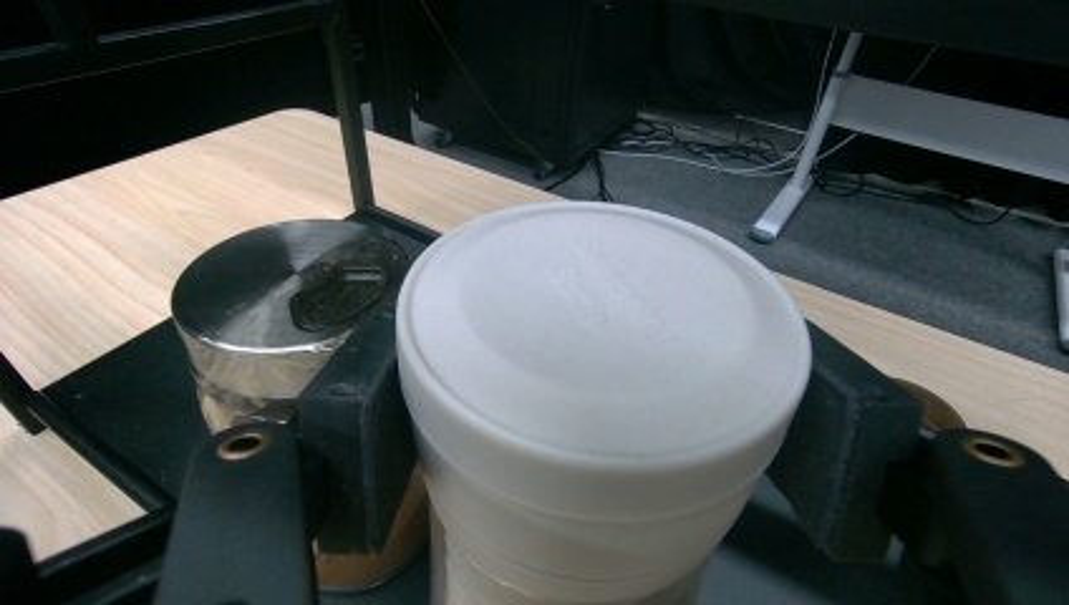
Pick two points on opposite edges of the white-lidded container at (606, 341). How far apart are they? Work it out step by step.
True size ≈ 4.9 cm
Opposite edges: (407, 403), (797, 403)
Size in pixels = 797 - 407 = 390 px
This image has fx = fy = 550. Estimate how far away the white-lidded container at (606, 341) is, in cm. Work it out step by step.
Distance from the camera = focal length × true size / size in pixels = 550 × 4.9 / 390 = 6.9 cm
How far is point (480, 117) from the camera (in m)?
1.897
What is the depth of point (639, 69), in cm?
212.3
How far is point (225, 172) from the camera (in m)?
0.501
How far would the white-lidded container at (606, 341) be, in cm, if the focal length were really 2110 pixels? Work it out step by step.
Distance from the camera = focal length × true size / size in pixels = 2110 × 4.9 / 390 = 26.5 cm
